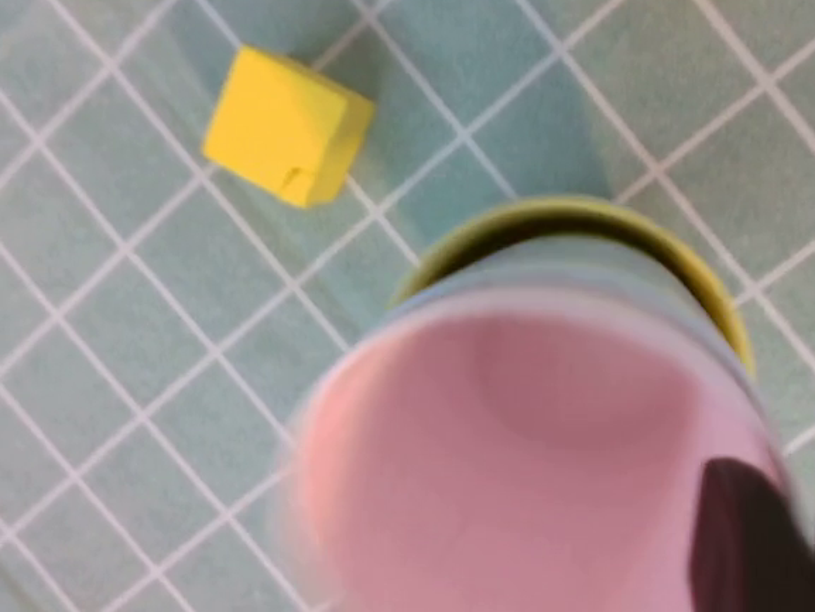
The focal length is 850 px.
The physical width of the yellow cube comes out to 4.9 centimeters.
The distance between the lens and the yellow cube is 27.2 centimeters.
